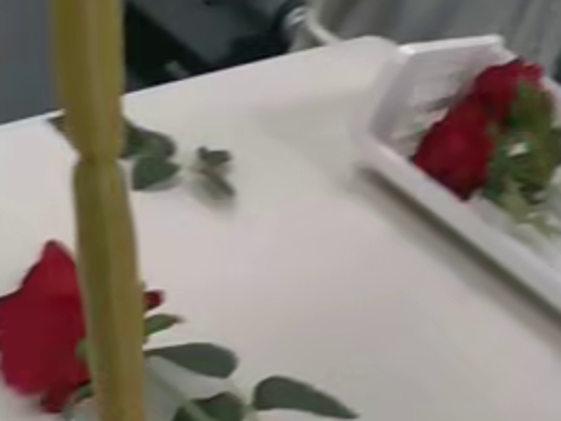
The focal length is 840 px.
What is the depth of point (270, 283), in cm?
62.2
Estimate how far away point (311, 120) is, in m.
0.88
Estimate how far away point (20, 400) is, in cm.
44.7
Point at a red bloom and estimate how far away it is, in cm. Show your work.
Pixel: (37, 339)
Edge pixels: (33, 266), (49, 410)
Size in the image = sqrt((49 - 33)**2 + (410 - 266)**2) = 145 px
True size ~ 7.8 cm
Depth = focal length * true size / size in the image = 840 * 7.8 / 145 = 45.2 cm
